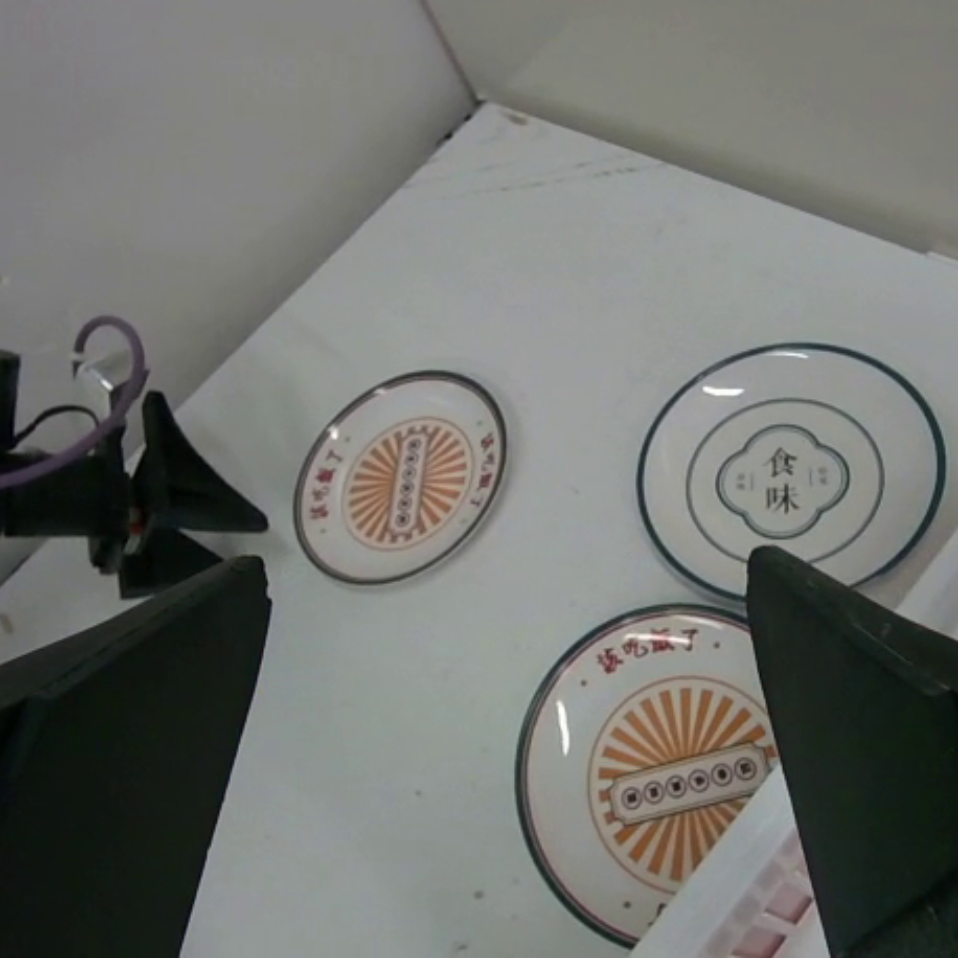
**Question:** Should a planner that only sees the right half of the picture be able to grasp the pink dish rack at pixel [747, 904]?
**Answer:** yes

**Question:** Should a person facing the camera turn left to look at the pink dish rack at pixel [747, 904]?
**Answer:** yes

